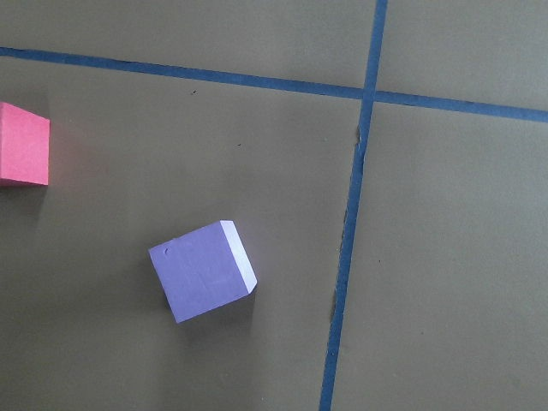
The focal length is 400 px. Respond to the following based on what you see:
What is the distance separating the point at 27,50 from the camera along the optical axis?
38.1 cm

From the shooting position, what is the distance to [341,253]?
1.167ft

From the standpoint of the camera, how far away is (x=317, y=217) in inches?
14.10

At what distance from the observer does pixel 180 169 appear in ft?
1.205

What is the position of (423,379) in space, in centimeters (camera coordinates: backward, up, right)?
(-34.8, -15.4, 13.0)

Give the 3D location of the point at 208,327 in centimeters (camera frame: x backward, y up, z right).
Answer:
(-36.1, -11.2, -6.1)

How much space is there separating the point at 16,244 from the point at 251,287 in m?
0.236

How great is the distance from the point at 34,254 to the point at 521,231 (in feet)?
1.457

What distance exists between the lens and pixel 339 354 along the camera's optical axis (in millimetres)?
353

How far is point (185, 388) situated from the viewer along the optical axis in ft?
1.180

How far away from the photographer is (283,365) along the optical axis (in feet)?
1.166

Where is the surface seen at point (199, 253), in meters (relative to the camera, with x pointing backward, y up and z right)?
(-0.302, -0.037, -0.057)

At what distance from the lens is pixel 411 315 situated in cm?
35.0

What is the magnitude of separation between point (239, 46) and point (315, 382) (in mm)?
313

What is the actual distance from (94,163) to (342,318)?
10.65 inches

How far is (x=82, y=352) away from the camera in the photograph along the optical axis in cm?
36.6

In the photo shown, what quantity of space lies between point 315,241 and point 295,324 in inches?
2.99

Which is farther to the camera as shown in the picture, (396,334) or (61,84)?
(61,84)

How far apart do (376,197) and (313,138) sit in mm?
78

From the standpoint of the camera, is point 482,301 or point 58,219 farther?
point 58,219
